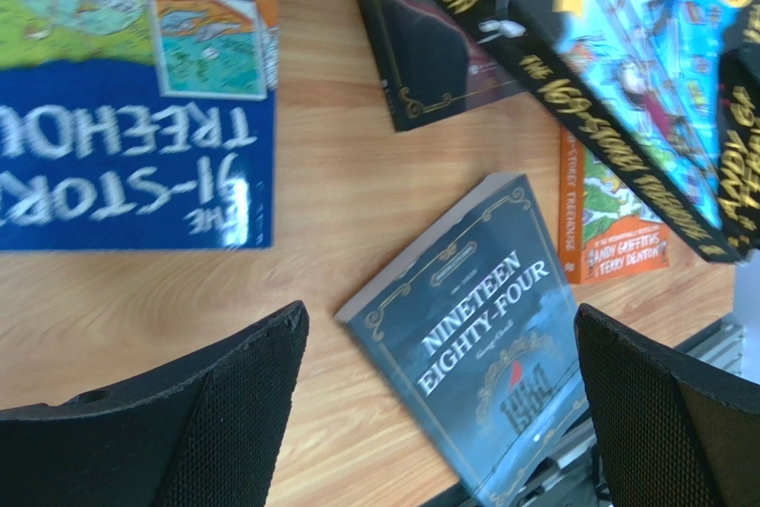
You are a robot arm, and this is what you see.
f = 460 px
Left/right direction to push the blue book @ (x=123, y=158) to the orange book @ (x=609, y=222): right.
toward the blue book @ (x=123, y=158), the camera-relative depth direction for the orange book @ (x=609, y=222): closer
